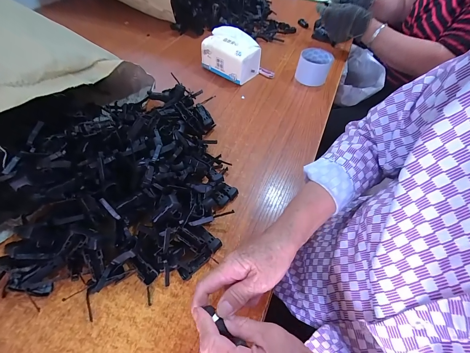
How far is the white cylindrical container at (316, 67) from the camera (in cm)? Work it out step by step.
Opposite edges: (320, 48), (307, 86)
Real span ≈ 10.8 cm
Apparent span = √((320 - 307)² + (86 - 48)²) = 40 px
Focal length ≈ 230 px
Depth = focal length · real span / apparent span = 230 · 10.8 / 40 = 62.1 cm
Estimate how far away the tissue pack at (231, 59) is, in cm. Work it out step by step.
Opposite edges: (201, 55), (261, 55)
Real span ≈ 15.7 cm
Apparent span = 261 - 201 = 60 px
Depth = focal length · real span / apparent span = 230 · 15.7 / 60 = 60.2 cm
